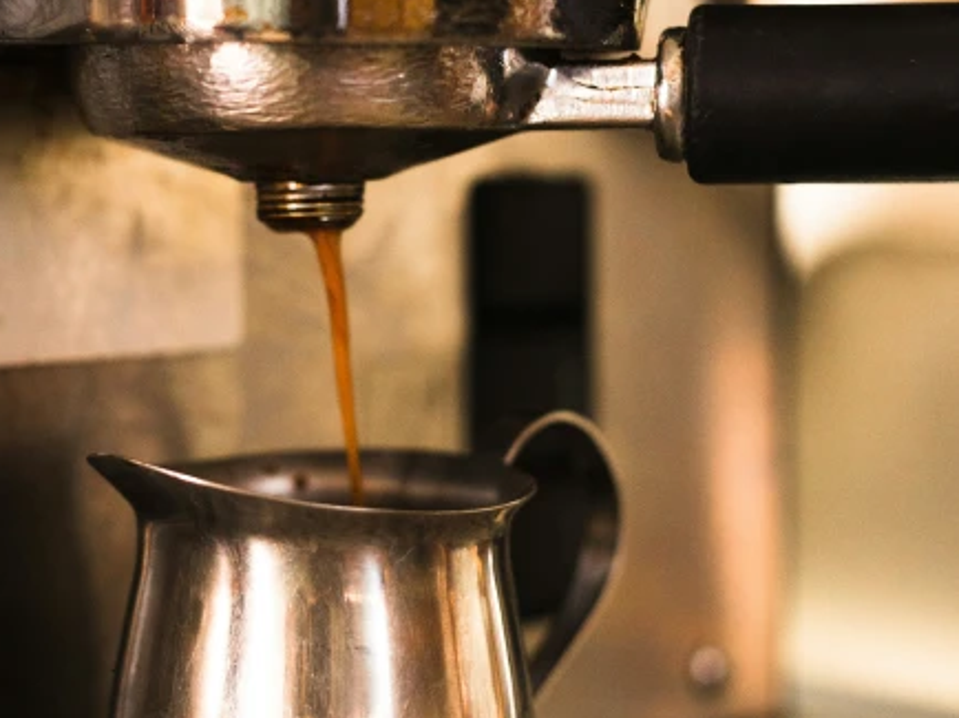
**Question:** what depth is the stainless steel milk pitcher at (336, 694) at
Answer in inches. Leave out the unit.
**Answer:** 17.1

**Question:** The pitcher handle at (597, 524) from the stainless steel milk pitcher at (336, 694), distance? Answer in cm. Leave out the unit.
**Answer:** 7.9

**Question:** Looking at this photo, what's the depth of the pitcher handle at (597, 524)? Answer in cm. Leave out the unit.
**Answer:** 49.8

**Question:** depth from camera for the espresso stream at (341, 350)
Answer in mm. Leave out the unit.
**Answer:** 474

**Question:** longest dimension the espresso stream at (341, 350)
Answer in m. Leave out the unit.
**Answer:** 0.041

